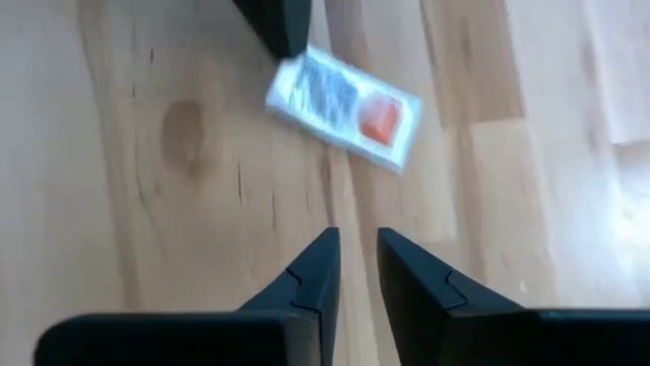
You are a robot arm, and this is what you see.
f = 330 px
The spot at pixel (541,145) vs the spot at pixel (23,265): is the first one farther from the camera? Return a boolean.
Answer: True
What's the distance to the spot at pixel (307,287) from the camera position, in inches?
Answer: 2.6 inches.
How much distance separates the camera from the spot at pixel (435,175), in inches?
Answer: 5.8 inches.
Is the spot at pixel (610,170) in excess of 10 inches from the lens? Return a boolean.
Answer: False
Depth estimate for the spot at pixel (9,158), please. Answer in inches.
Answer: 4.8 inches.
Need depth of the spot at pixel (300,130) from the camera. Answer in inches.
Answer: 5.5 inches.
